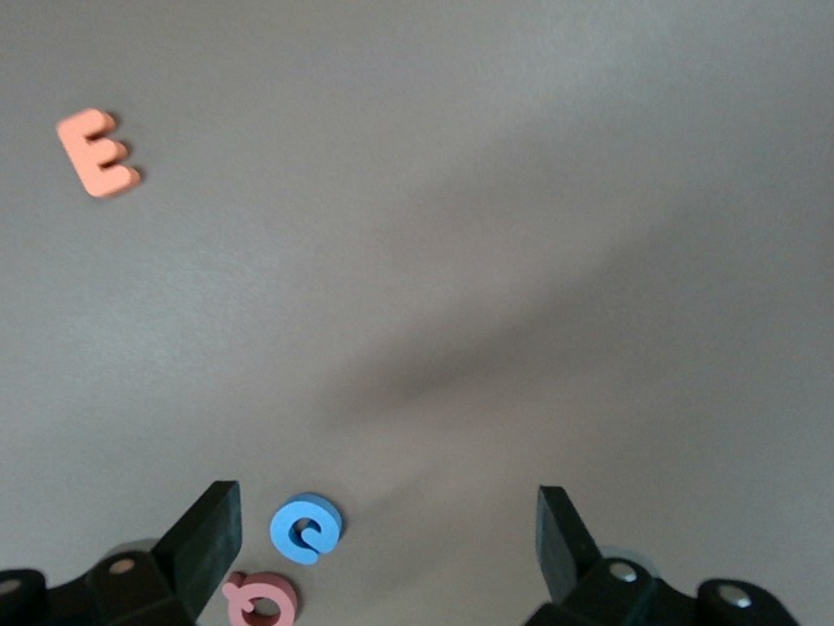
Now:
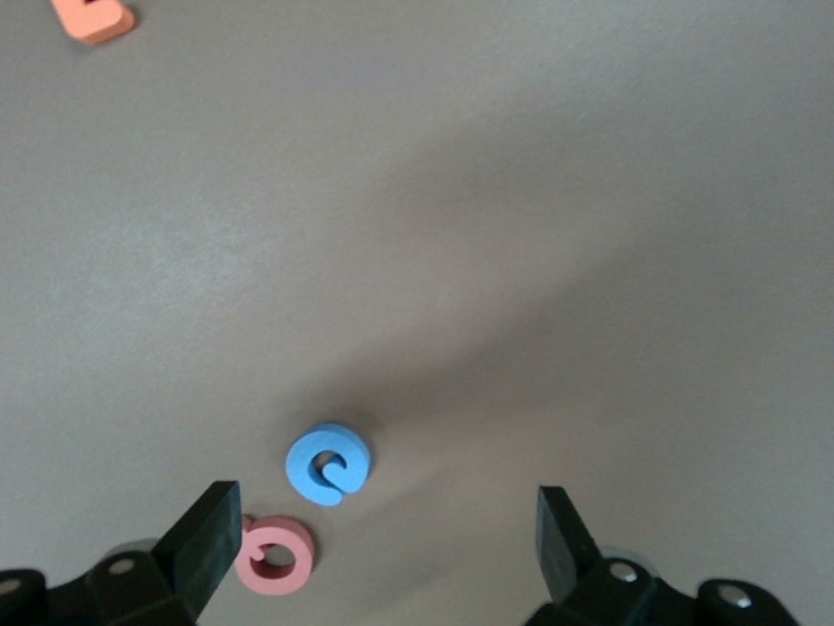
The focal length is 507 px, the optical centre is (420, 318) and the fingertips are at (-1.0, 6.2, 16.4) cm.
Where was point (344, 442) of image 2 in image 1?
[319, 511]
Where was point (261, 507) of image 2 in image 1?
[250, 565]
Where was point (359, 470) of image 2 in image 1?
[331, 533]
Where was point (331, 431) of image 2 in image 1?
[308, 501]
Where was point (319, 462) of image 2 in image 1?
[298, 527]
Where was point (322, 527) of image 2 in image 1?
[303, 581]
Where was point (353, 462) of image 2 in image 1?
[327, 527]
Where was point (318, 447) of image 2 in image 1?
[297, 515]
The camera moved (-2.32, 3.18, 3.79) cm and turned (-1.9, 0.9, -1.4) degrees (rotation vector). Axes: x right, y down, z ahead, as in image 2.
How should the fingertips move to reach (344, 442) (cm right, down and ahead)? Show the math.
In image 1: (319, 511)
Lens distortion: small
Corrected for the turn = (319, 511) rotated by (1.9, -0.9, 1.4) degrees = (307, 490)
Parallax in y = 490 - 442 = 48 px
Pixels from centre = 490 - 318 = 172 px
Depth = (focal length · move down - pixels from centre · move ahead) / parallax = (507 · 3.18 - 172 · 3.79) / 48 = (1612.26 - 651.88) / 48 = 960.38 / 48 = 20.0 cm
Right of the camera = (x - centre x) · depth / focal length = (344 - 420) · 20.0 / 507 = -3.0 cm
Down from the camera = (y - centre y) · depth / focal length = (442 - 318) · 20.0 / 507 = 4.9 cm
From the fingertips = (right, down, depth) - fingertips = (-3.0, 4.9, 20.0) - (-1.0, 6.2, 16.4) = (-2.0, -1.3, 3.6) cm
Would closing now pinch that exact spot? no
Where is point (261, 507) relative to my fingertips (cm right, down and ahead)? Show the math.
In image 1: (250, 565)
Lens distortion: small
Corrected for the turn = (250, 565) rotated by (1.9, -0.9, 1.4) degrees = (238, 542)
Parallax in y = 542 - 507 = 35 px
Pixels from centre = 542 - 318 = 224 px
Depth = (focal length · move down - pixels from centre · move ahead) / parallax = (507 · 3.18 - 224 · 3.79) / 35 = (1612.26 - 848.96) / 35 = 763.3 / 35 = 21.8 cm
Right of the camera = (x - centre x) · depth / focal length = (261 - 420) · 21.8 / 507 = -6.8 cm
Down from the camera = (y - centre y) · depth / focal length = (507 - 318) · 21.8 / 507 = 8.1 cm
From the fingertips = (right, down, depth) - fingertips = (-6.8, 8.1, 21.8) - (-1.0, 6.2, 16.4) = (-5.8, 1.9, 5.4) cm
Would closing now pinch that exact spot? no
